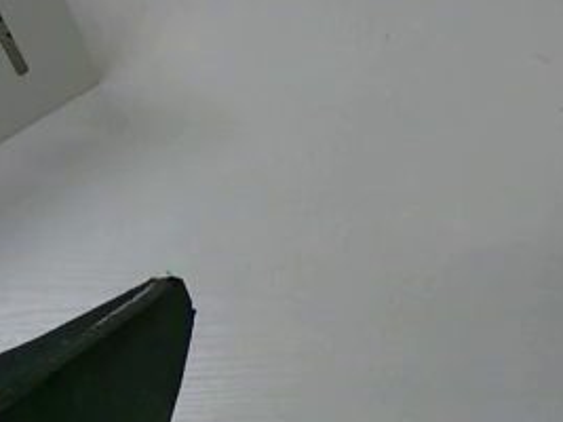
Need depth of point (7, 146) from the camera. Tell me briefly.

It's about 44.7 cm away.

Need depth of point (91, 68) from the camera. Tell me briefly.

It's about 44.9 cm away.

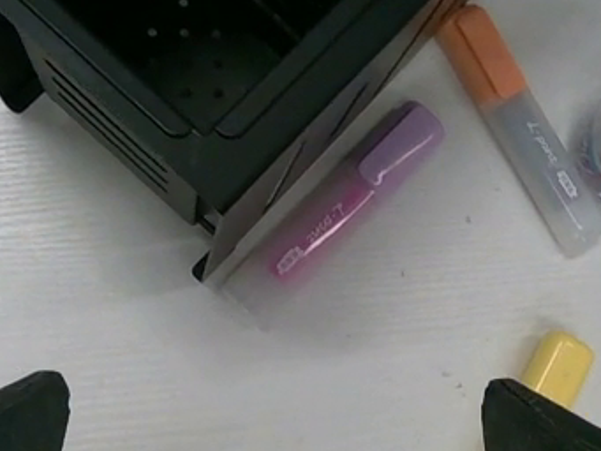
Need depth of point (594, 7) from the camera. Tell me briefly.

It's about 34.0 cm away.

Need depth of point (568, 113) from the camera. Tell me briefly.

It's about 32.7 cm away.

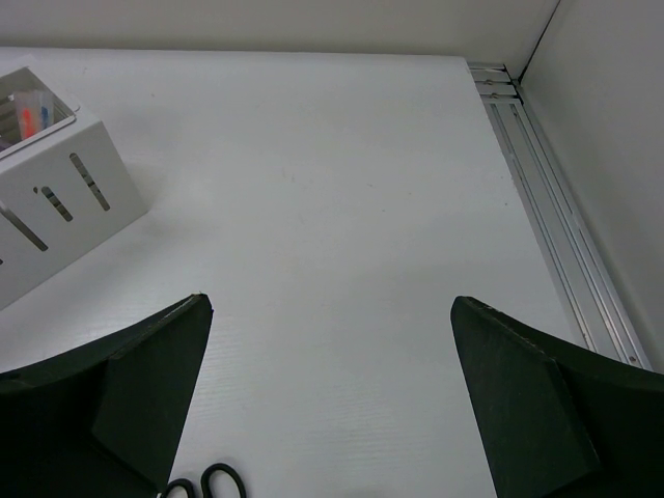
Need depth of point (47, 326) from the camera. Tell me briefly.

It's about 35.8 cm away.

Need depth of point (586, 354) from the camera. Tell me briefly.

It's about 8.8 cm away.

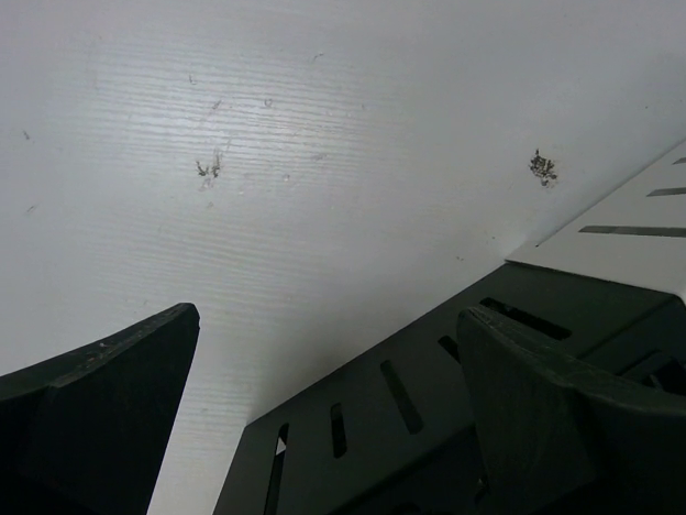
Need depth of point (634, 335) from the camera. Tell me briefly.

It's about 13.4 cm away.

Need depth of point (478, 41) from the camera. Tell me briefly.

It's about 25.1 cm away.

